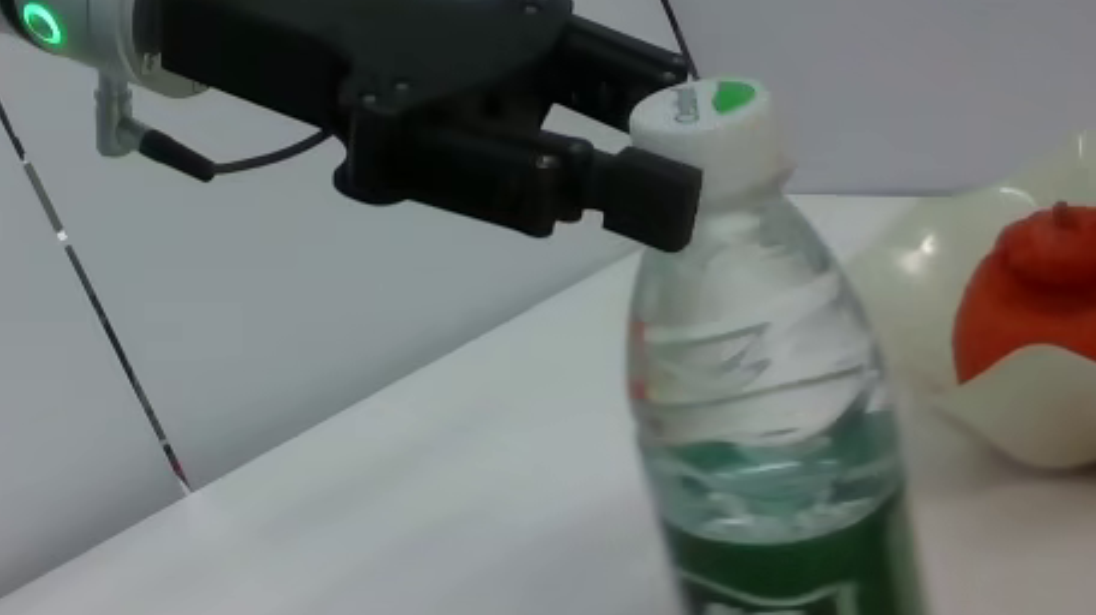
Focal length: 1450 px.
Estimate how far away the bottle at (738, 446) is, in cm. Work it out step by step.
Actual size ≈ 6.0 cm
Edges: (641, 466), (896, 415)
Size in pixels = √((896 - 641)² + (466 - 415)²) = 260 px
Distance from the camera = focal length × actual size / size in pixels = 1450 × 6.0 / 260 = 33.5 cm
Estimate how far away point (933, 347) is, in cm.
53.3
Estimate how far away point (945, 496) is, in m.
0.483
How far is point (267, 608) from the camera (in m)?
0.632
